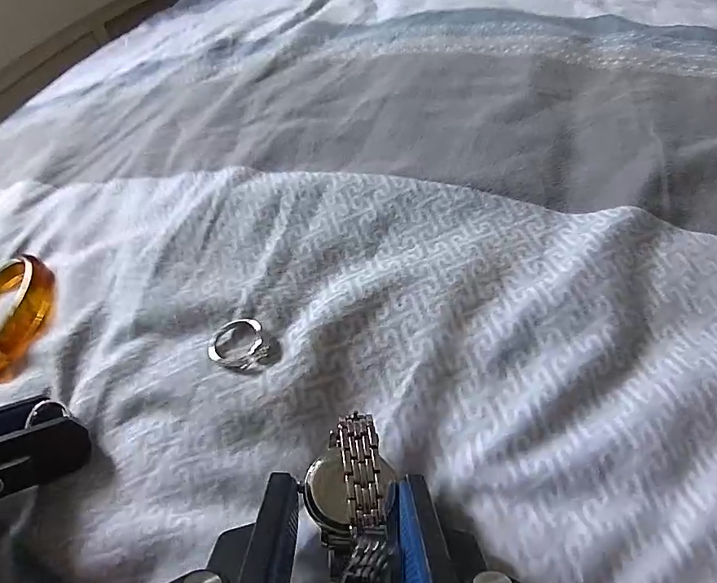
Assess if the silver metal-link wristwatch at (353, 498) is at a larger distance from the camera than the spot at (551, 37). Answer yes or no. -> no
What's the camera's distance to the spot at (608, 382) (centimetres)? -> about 11.9 cm
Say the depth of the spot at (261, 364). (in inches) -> about 6.0 in
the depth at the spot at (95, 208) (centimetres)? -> about 26.4 cm
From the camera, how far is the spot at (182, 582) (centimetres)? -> about 7.1 cm
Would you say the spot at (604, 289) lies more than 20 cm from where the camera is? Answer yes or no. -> no
